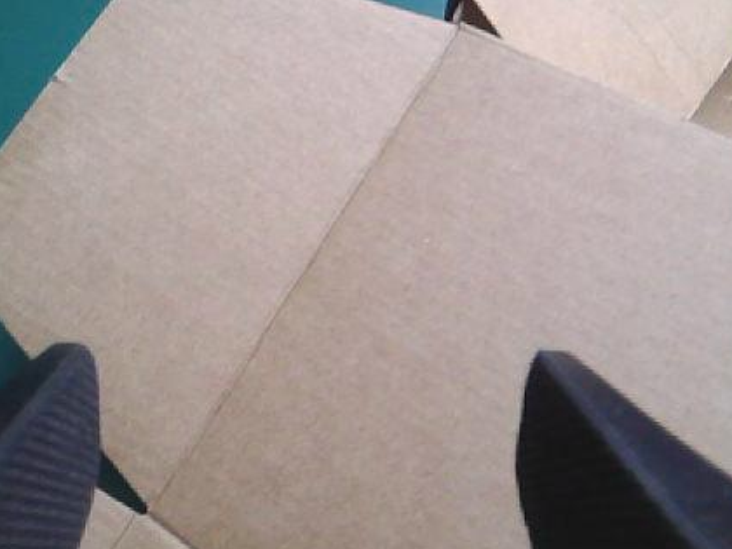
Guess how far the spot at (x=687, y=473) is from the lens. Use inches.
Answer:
3.6 inches
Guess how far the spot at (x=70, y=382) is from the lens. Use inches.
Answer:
4.2 inches
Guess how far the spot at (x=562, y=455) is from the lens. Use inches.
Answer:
4.3 inches
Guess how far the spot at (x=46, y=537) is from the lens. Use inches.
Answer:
4.0 inches
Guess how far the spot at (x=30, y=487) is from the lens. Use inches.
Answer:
3.8 inches
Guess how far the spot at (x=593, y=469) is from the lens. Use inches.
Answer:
4.0 inches
